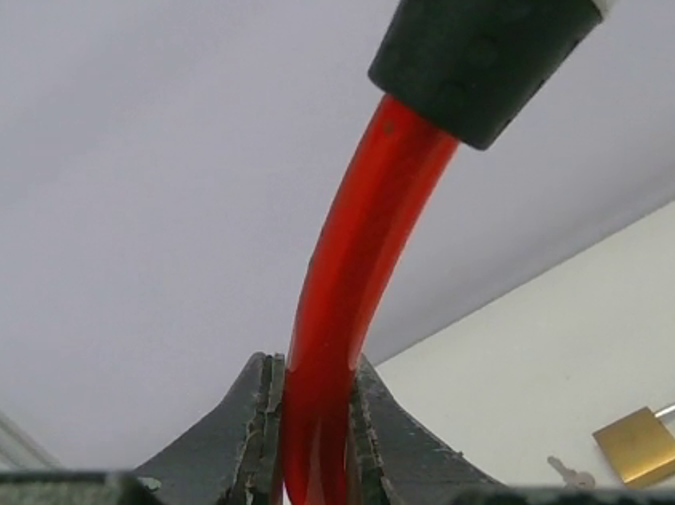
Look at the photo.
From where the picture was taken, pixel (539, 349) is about 0.532 m away.
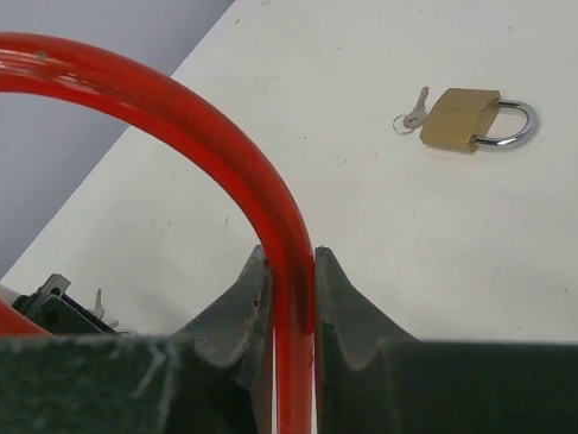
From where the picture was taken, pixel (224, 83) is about 0.602 m away.
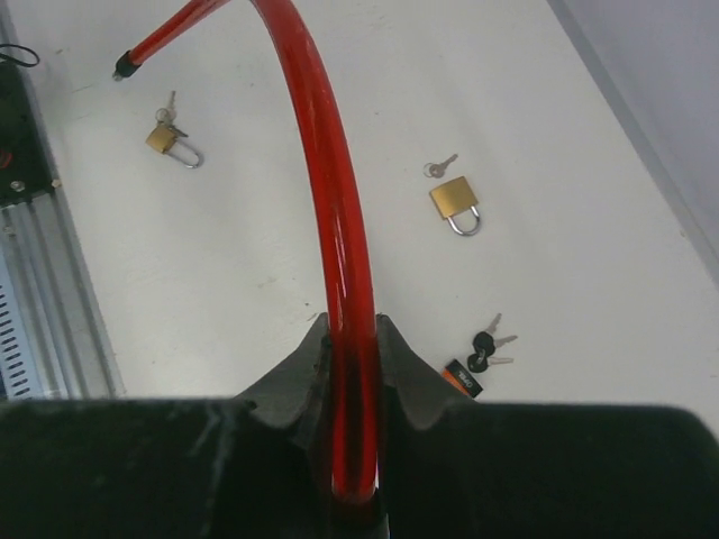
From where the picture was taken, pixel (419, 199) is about 0.549 m away.
